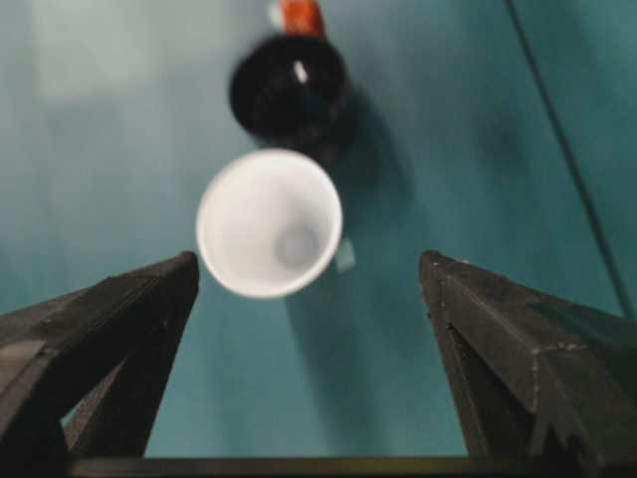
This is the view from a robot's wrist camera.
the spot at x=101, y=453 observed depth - 9.1 centimetres
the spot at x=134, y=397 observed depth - 10.1 centimetres
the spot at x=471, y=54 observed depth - 40.3 centimetres
